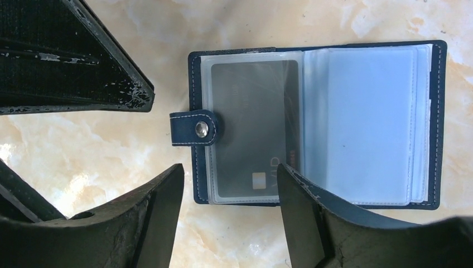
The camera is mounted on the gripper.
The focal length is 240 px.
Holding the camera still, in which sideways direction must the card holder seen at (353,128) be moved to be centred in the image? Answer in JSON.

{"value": "left"}

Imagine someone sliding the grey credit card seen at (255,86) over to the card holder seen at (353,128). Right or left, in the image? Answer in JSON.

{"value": "right"}

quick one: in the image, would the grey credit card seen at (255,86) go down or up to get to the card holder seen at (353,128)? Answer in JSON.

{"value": "down"}

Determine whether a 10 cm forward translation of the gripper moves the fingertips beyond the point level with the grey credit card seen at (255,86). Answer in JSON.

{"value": true}

